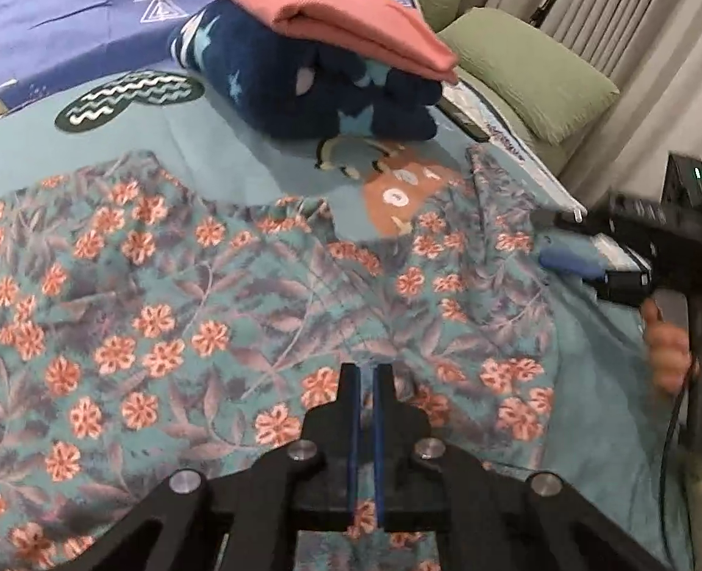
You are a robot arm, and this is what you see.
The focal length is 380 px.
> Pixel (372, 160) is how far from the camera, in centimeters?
About 28.7 cm
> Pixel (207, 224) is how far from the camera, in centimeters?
About 20.2 cm
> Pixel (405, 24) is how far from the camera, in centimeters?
About 27.9 cm
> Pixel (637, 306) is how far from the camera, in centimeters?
About 24.2 cm
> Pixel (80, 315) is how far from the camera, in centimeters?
About 14.8 cm
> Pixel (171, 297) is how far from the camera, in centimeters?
About 17.2 cm
